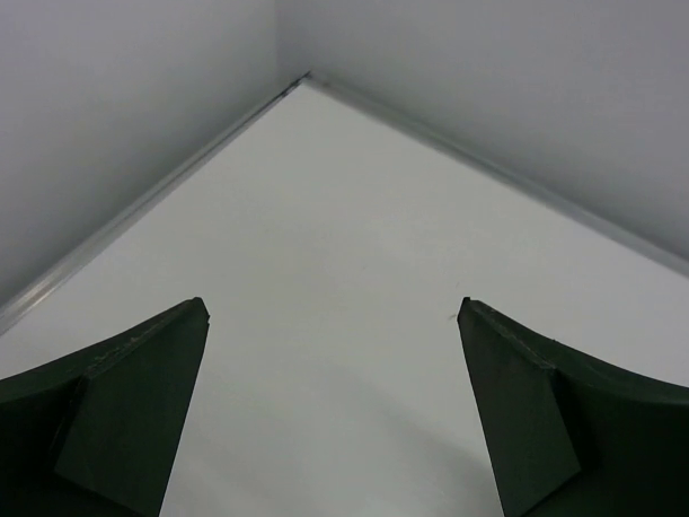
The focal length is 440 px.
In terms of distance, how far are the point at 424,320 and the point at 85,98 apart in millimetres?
448

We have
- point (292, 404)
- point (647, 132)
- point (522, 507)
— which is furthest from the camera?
point (647, 132)

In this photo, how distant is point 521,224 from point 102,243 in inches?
19.20

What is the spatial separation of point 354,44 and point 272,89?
19.6cm

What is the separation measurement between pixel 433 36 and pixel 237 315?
0.434 m

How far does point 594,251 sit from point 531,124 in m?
0.182

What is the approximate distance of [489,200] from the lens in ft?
1.836

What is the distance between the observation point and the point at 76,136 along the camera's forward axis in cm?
50.9

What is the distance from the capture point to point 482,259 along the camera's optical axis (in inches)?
19.99

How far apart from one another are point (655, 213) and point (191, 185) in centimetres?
58.3

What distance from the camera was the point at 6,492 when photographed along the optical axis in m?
0.067

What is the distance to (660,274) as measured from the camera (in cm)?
52.1

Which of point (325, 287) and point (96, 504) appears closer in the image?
point (96, 504)

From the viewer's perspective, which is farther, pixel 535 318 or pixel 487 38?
pixel 487 38

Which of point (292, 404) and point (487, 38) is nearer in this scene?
point (292, 404)

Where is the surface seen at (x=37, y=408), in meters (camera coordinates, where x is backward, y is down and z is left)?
(-0.071, 0.024, 0.049)

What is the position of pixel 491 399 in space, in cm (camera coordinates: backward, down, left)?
(-11.9, 3.8, -4.0)

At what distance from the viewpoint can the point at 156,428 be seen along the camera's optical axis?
0.371 ft

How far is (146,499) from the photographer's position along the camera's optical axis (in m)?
0.108

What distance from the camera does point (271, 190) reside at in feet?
1.754

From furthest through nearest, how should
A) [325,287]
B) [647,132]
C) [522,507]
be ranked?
[647,132] → [325,287] → [522,507]

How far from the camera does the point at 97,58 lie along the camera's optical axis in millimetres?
483

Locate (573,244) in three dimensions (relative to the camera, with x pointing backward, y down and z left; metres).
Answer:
(-0.534, -0.017, -0.280)
